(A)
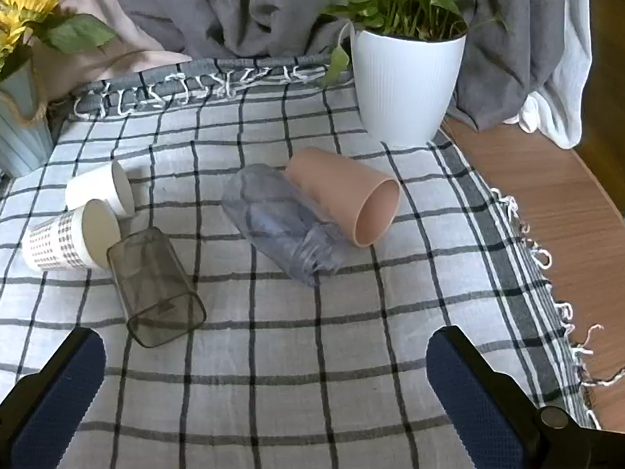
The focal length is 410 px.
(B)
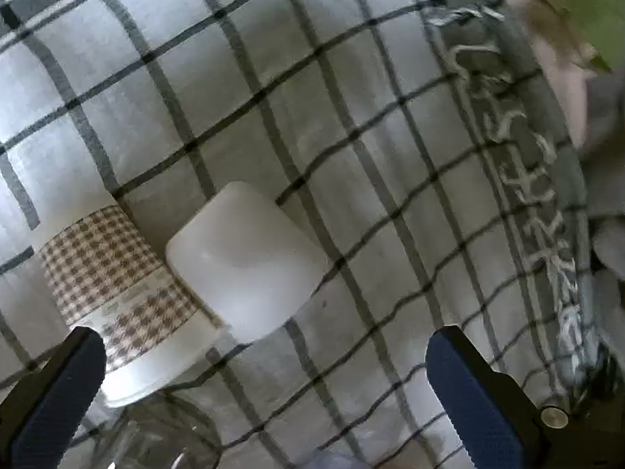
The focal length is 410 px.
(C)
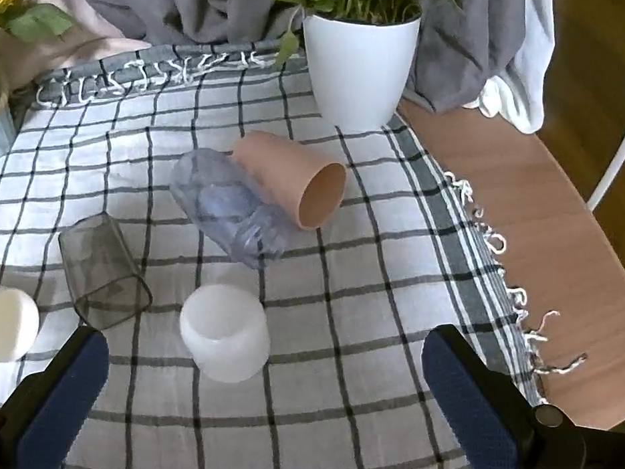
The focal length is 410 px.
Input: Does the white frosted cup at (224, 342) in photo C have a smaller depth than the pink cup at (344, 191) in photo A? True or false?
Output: True.
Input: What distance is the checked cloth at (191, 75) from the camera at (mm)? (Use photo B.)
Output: ~236 millimetres.
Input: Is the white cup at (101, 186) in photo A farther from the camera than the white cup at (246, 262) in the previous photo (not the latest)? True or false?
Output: True.
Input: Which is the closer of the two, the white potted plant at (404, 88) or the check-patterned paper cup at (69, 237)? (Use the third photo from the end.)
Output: The check-patterned paper cup.
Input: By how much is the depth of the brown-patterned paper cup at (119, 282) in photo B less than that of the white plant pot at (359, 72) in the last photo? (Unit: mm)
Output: 260 millimetres.
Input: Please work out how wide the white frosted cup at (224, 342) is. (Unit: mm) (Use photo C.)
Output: ~61 millimetres.
